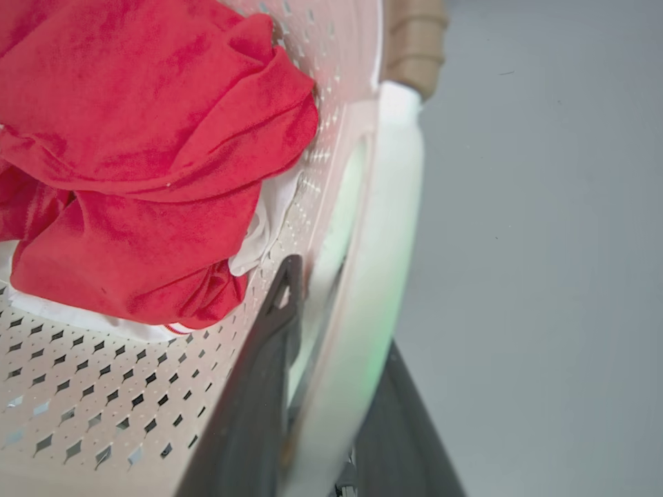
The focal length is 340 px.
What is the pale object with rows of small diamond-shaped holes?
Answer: A plastic laundry basket
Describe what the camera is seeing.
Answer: The camera looks down at a pale perforated basket holding red and white fabric. Dark gripper fingers are on either side of the basket's rim, and a plain grey surface fills the right side of the view.
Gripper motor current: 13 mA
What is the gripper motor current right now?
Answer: The gripper motor current is 13 mA.
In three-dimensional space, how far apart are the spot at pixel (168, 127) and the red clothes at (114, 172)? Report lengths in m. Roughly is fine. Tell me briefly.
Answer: It comes to 0.03m.
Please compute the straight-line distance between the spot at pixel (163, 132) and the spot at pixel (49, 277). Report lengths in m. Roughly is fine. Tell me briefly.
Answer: The distance is about 0.11m.
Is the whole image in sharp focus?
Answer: No, the fabric is fairly sharp, but the near rim and the gripper are blurry.
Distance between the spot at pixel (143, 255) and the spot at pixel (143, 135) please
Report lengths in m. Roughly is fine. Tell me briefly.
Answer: Looks like 0.06m.
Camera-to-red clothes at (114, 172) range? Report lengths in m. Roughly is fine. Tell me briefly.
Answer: I'd estimate 0.16m.
